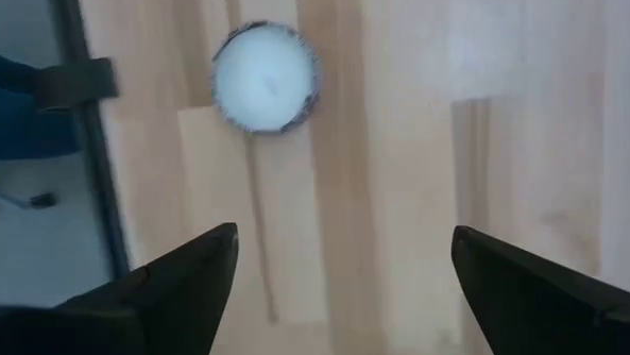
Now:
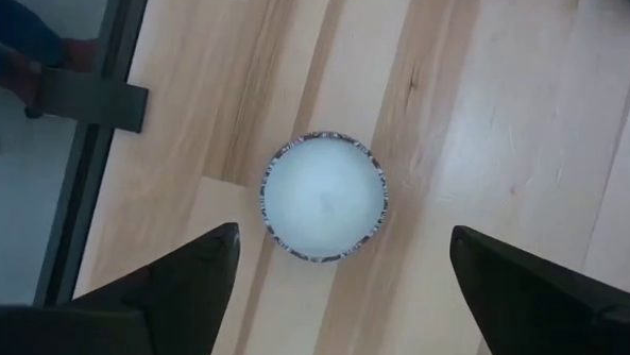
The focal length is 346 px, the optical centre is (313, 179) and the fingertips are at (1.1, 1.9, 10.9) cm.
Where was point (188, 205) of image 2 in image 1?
[176, 136]
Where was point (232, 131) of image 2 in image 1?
[184, 63]
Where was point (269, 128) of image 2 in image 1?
[211, 39]
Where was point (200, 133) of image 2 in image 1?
[161, 76]
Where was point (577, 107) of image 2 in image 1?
out of view
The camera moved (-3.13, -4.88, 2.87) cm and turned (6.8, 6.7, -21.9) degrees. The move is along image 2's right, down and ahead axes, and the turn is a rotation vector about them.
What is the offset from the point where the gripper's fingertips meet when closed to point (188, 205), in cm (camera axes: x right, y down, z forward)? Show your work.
Match in image 1: (176, 136)
Lens distortion: small
Corrected for the turn = (176, 136) rotated by (-6.8, -6.7, 21.9) degrees = (150, 118)
Disparity in y = 118 − 205 = -87 px
Pixels from centre = 118 − 179 = -61 px
Depth = (focal length × move down − pixels from centre × move ahead) ÷ disparity = (346 × (-4.88) − (-61) × 2.87) ÷ (-87) = (-1688.48 − (-175.07)) ÷ (-87) = -1513.41 ÷ (-87) = 17.4 cm
Right of the camera = (x − centre x) × depth ÷ focal length = (188 − 313) × 17.4 ÷ 346 = -6.3 cm
Down from the camera = (y − centre y) × depth ÷ focal length = (205 − 179) × 17.4 ÷ 346 = 1.3 cm
From the fingertips = (right, down, depth) − fingertips = (-6.3, 1.3, 17.4) − (1.1, 1.9, 10.9) = (-7.4, -0.6, 6.5) cm
Between the fingers? no
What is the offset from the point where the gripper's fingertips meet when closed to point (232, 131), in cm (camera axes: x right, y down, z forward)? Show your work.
Match in image 1: (184, 63)
Lens distortion: small
Corrected for the turn = (184, 63) rotated by (-6.8, -6.7, 21.9) degrees = (189, 55)
Disparity in y = 55 − 131 = -76 px
Pixels from centre = 55 − 179 = -124 px
Depth = (focal length × move down − pixels from centre × move ahead) ÷ disparity = (346 × (-4.88) − (-124) × 2.87) ÷ (-76) = (-1688.48 − (-355.88)) ÷ (-76) = -1332.6 ÷ (-76) = 17.5 cm
Right of the camera = (x − centre x) × depth ÷ focal length = (232 − 313) × 17.5 ÷ 346 = -4.1 cm
Down from the camera = (y − centre y) × depth ÷ focal length = (131 − 179) × 17.5 ÷ 346 = -2.4 cm
From the fingertips = (right, down, depth) − fingertips = (-4.1, -2.4, 17.5) − (1.1, 1.9, 10.9) = (-5.2, -4.3, 6.6) cm
Between the fingers? no
